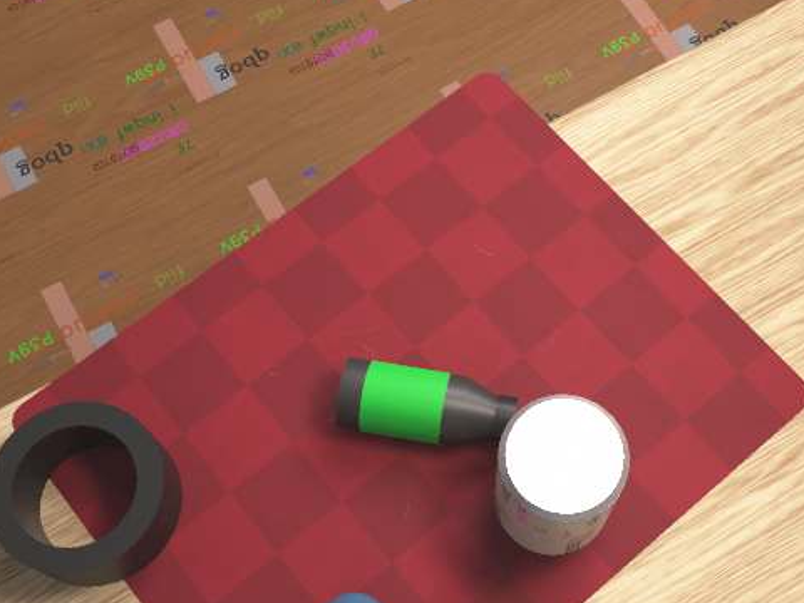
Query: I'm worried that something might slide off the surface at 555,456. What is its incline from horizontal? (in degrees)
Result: 0°
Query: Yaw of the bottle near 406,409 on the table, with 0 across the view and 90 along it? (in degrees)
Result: 11°
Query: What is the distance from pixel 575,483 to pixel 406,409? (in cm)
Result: 13.5 cm
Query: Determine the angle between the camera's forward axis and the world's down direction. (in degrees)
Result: 23°
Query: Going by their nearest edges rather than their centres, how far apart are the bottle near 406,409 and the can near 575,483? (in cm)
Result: 0.4 cm
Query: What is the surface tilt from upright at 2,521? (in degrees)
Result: 90°
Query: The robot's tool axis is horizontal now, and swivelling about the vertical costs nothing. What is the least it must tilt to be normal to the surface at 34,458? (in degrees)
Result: 1°
